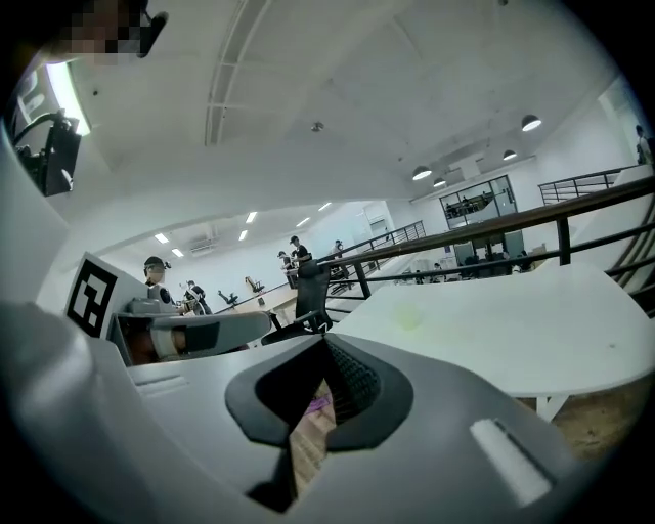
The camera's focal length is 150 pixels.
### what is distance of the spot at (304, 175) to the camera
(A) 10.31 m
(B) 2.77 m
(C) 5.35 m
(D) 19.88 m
(B) 2.77 m

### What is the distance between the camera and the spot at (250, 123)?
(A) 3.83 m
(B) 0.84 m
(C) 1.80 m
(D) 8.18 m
(C) 1.80 m

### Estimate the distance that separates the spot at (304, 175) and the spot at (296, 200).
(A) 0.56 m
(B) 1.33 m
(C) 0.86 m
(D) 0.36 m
(A) 0.56 m

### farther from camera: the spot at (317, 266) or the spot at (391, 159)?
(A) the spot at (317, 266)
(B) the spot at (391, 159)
(B) the spot at (391, 159)

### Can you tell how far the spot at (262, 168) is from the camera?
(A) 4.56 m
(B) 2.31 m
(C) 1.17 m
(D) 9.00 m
(B) 2.31 m

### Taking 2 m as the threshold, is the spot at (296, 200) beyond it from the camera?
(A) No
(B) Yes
(B) Yes

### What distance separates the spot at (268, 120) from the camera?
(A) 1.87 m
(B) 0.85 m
(A) 1.87 m

